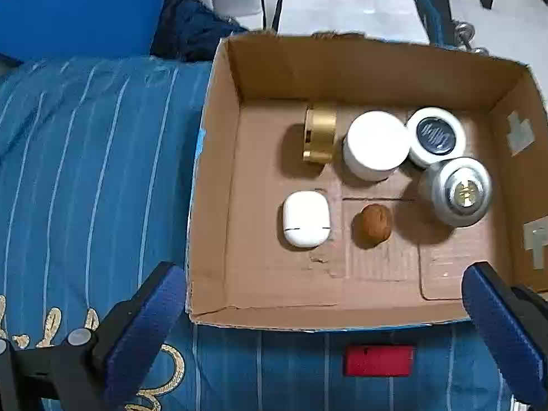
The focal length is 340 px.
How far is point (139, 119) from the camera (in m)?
0.38
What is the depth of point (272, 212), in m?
0.36
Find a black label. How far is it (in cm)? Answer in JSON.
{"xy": [435, 135], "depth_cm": 37.8}
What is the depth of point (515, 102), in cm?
36.5
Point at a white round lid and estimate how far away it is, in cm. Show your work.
Location: (376, 135)
Edges: (356, 118), (401, 163)
Size in the image = √((401 − 356)² + (163 − 118)²) = 64 px
Physical size ≈ 6.7 cm
Depth = focal length × physical size ÷ size in the image = 340 × 6.7 ÷ 64 = 35.6 cm
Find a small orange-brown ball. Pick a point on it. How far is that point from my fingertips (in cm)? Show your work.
Where the fingertips would meet: at (321, 253), depth ≈ 13.1 cm
Small orange-brown ball: at (376, 221), depth ≈ 34.0 cm
Ahead = object depth − fingertip depth = 34.0 − 13.1 = 20.9 cm
Right of the fingertips ≈ 5.4 cm
Down from the fingertips ≈ 2.3 cm
Distance = √(ahead² + right² + down²) = √(20.9² + 5.4² + 2.3²) = 21.7 cm
